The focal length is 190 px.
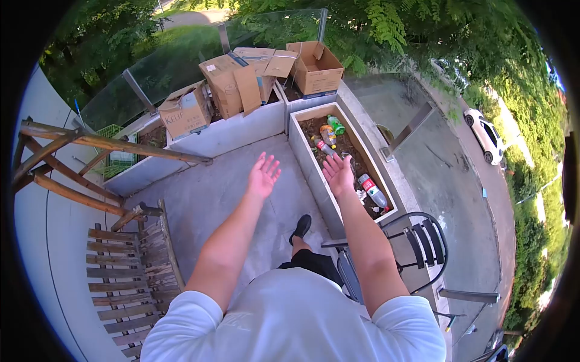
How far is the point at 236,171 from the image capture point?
5.520 ft

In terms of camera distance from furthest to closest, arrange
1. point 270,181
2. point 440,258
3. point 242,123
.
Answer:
point 242,123 > point 440,258 > point 270,181

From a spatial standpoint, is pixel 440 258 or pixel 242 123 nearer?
pixel 440 258

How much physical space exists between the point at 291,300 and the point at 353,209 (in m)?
0.296

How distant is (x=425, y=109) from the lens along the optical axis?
997 mm

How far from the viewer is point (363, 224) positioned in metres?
0.448

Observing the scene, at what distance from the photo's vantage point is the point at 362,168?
138.3 centimetres

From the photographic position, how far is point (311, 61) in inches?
59.28

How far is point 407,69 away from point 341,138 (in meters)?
2.547

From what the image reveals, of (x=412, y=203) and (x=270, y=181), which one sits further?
(x=412, y=203)

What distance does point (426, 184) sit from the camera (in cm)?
177.6

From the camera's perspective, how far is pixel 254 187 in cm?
52.6

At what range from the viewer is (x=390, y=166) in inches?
49.57

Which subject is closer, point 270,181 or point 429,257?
point 270,181

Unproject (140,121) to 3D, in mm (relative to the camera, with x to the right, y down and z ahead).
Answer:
(-1608, -605, 1351)

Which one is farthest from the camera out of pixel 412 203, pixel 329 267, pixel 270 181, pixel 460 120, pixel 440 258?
pixel 460 120

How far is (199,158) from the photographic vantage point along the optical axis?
1.585m

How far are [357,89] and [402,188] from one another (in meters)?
1.415

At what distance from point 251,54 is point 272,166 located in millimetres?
1082

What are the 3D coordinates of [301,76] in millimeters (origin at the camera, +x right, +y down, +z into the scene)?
(48, -749, 1206)

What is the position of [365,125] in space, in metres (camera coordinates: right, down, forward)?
(0.564, -0.431, 1.380)

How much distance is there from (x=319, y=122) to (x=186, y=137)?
3.738 feet

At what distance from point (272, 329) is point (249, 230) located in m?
0.262
